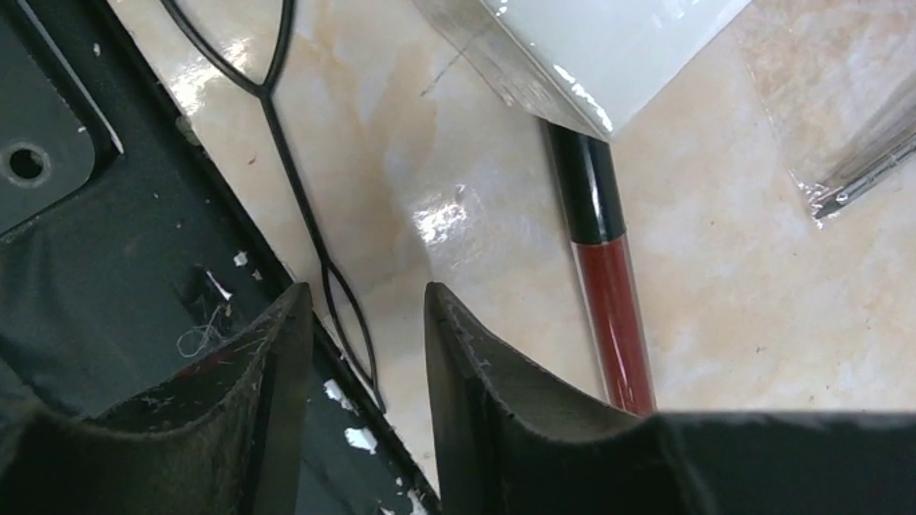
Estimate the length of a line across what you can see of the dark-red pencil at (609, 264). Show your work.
Real span ≈ 1.3 cm
Endpoints: (577, 272), (630, 260)
Span in the image = √((630 − 577)² + (272 − 260)²) = 54 px
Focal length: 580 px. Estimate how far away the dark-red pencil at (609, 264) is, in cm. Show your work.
Depth = focal length × real span / span in the image = 580 × 1.3 / 54 = 14.0 cm
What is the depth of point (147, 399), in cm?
7.7
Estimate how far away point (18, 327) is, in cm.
13.5
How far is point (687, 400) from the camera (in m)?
0.178
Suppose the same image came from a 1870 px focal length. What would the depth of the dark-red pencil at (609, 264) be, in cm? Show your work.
Depth = focal length × real span / span in the image = 1870 × 1.3 / 54 = 45.0 cm
